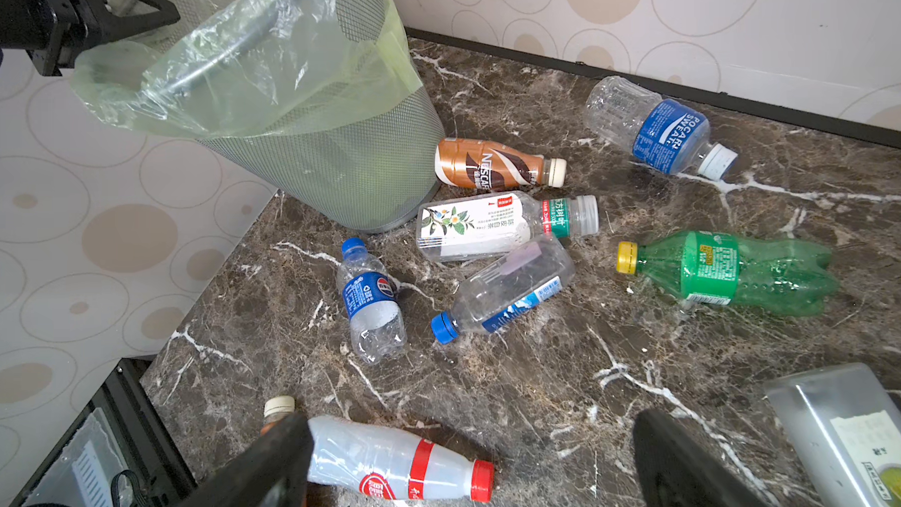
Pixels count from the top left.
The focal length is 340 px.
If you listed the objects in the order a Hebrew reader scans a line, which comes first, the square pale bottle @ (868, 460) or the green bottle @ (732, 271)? the square pale bottle
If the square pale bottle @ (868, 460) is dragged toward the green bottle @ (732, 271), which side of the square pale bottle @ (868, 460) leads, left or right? left
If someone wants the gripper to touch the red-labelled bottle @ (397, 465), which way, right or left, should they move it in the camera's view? left
